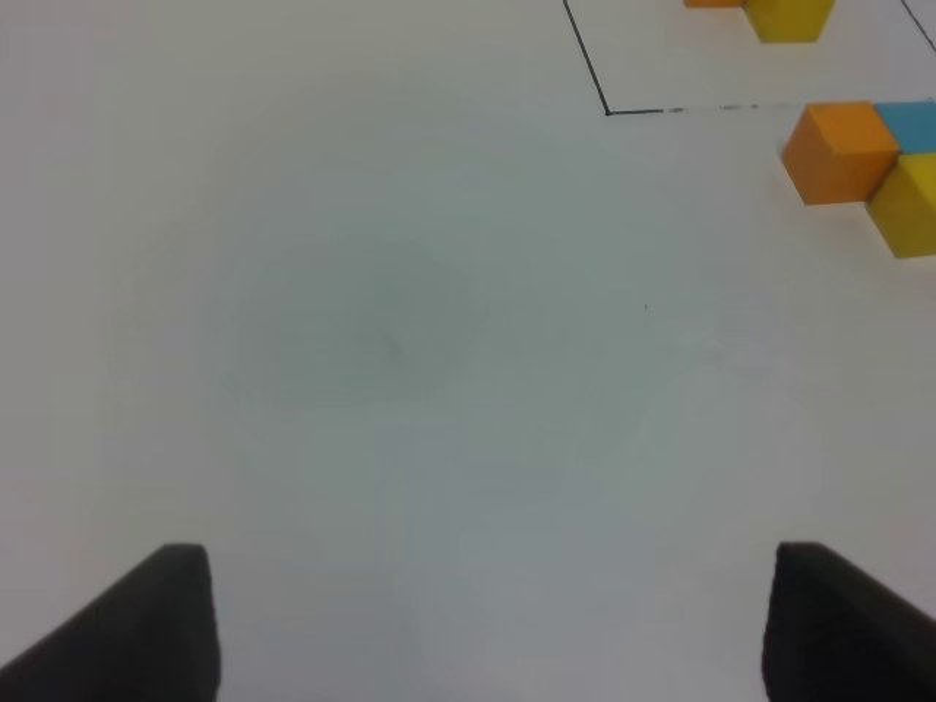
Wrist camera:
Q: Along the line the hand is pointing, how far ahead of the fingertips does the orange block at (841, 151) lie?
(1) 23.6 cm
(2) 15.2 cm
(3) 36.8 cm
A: 3
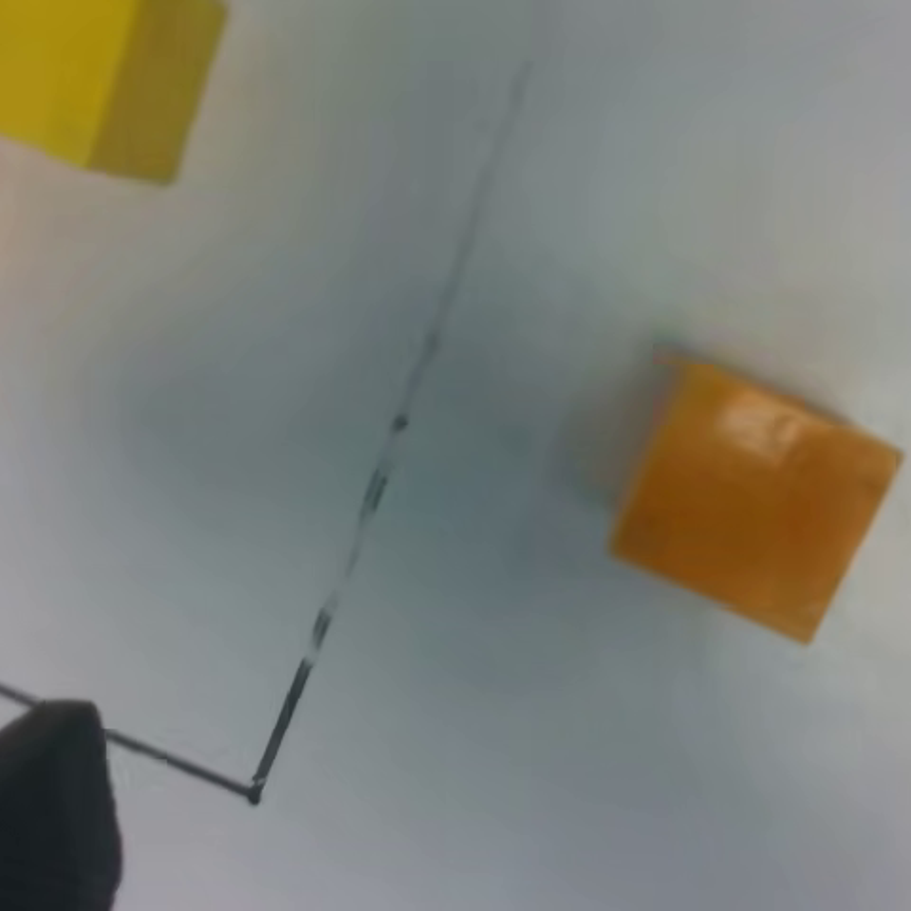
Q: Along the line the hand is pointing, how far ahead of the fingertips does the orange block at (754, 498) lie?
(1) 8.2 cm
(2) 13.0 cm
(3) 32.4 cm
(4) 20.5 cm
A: 1
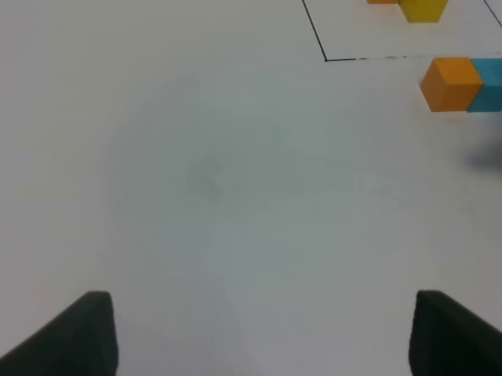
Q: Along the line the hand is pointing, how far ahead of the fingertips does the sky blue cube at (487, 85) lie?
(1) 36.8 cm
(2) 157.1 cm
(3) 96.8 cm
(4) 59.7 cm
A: 1
